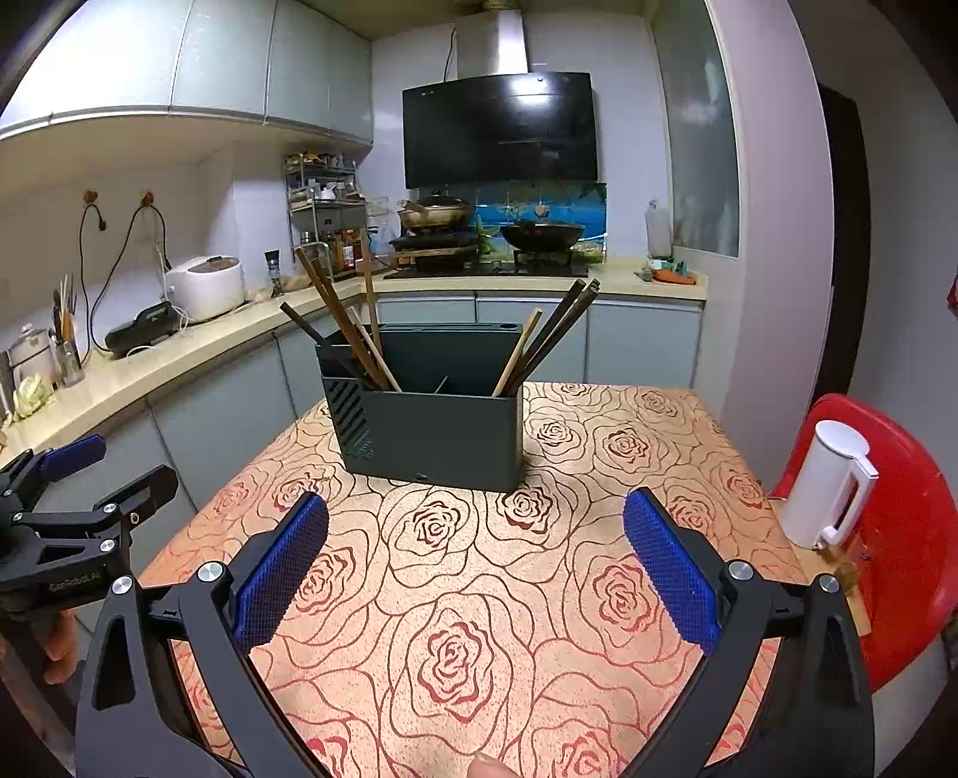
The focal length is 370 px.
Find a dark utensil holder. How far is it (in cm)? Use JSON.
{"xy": [440, 430], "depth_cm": 36.6}
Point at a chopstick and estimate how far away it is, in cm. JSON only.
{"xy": [590, 292], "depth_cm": 25.7}
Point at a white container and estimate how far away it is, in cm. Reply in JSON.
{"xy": [657, 217], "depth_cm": 129.6}
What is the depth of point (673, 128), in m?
1.074
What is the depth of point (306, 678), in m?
0.185
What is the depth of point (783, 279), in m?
0.650
